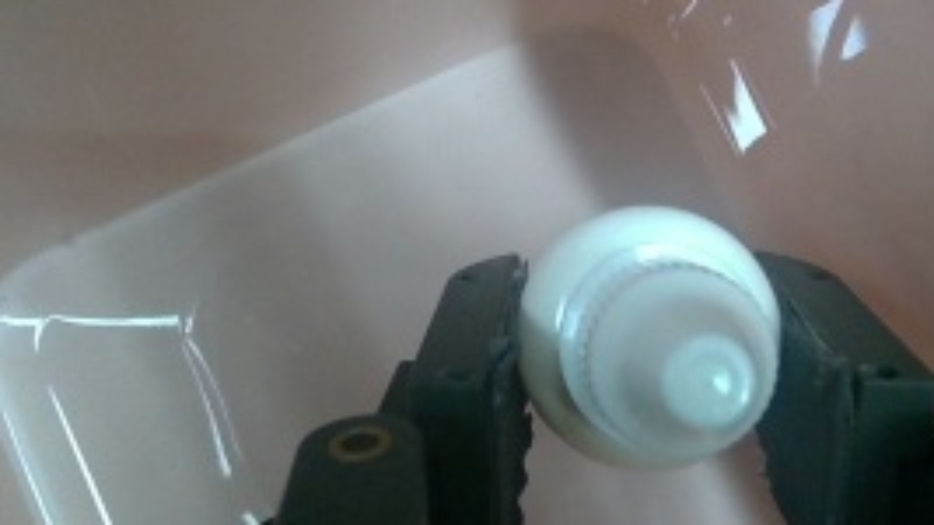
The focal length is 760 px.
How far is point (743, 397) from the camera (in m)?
0.078
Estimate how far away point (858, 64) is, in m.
0.156
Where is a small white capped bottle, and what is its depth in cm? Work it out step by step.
Pixel: (655, 330)
Endpoints: (652, 208), (652, 467)
Apparent size = 467 − 208 = 259 px
Real size ≈ 2.9 cm
Depth = focal length × real size ÷ apparent size = 760 × 2.9 ÷ 259 = 8.5 cm
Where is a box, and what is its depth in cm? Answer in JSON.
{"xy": [267, 187], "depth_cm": 14.6}
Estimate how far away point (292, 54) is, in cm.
12.2
